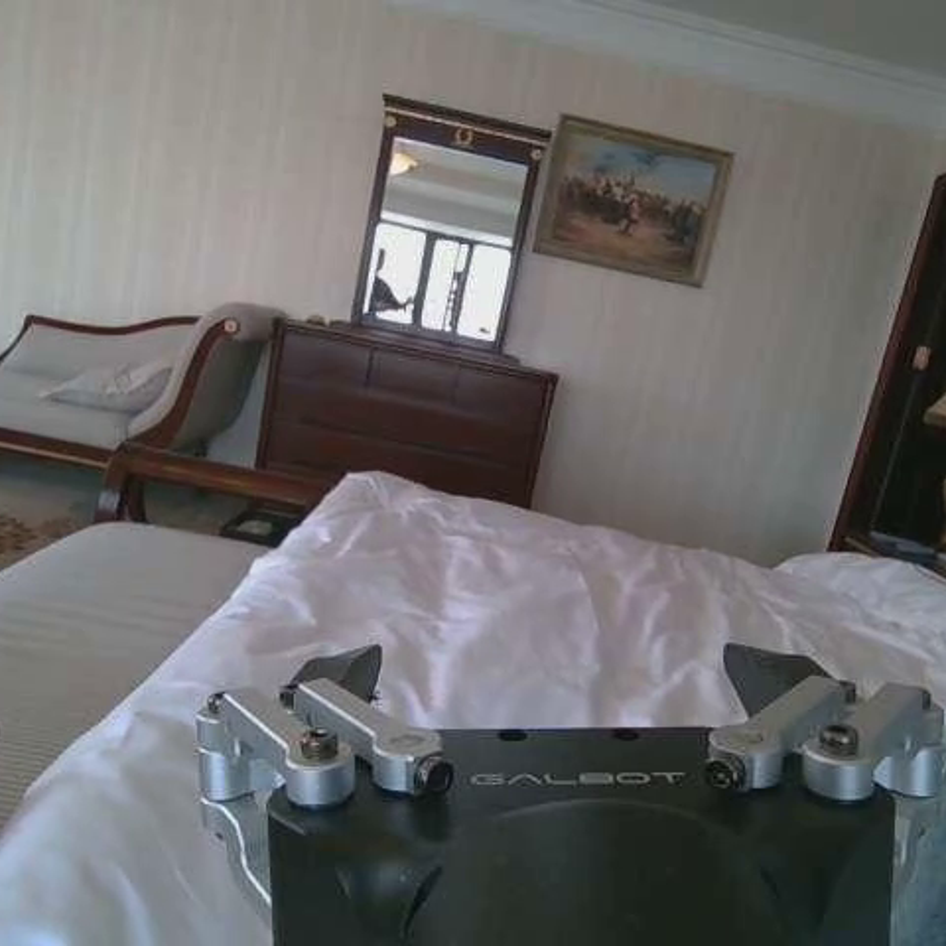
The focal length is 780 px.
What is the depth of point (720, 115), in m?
3.328
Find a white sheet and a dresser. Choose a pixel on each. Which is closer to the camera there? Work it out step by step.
White sheet: at (511, 615), depth ≈ 99.4 cm
Dresser: at (361, 399), depth ≈ 305.3 cm
Comparison: 99.4 < 305.3
Answer: white sheet
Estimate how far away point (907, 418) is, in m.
3.442
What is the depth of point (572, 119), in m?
3.299
